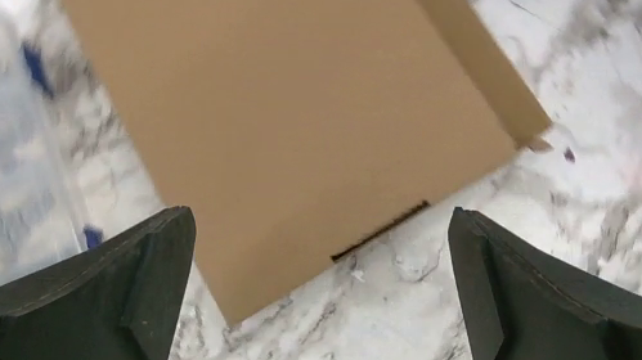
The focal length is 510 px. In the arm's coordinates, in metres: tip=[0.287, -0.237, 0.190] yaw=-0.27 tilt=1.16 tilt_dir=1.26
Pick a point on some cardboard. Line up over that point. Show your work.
Cardboard: pixel (309, 88)
Going straight down, the gripper lands at: (306, 258)
Offset right in the image: about -0.002 m
Offset up in the image: about 0.092 m
Image right, in the arm's axes = (cos(yaw), sin(yaw)) = (cos(-0.27), sin(-0.27)) = (0.964, -0.267)
Image up, in the arm's axes = (-sin(yaw), cos(yaw)) = (0.267, 0.964)
Move = offset right * image right + offset up * image up = -0.002 * (0.964, -0.267) + 0.092 * (0.267, 0.964) = (0.023, 0.089) m
New position = tip + move = (0.287, -0.237) + (0.023, 0.089) = (0.310, -0.148) m
Distance to move = sqrt(0.023^2 + 0.089^2) = 0.092 m
Lined up to begin with (within 0.02 m)? 0.092 >= 0.02, so no
